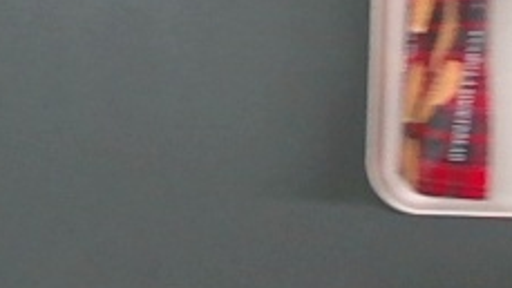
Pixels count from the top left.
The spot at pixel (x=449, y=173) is 10 centimeters above the table.
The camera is 58 centimeters above the table.
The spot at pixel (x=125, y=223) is 0 centimeters above the table.
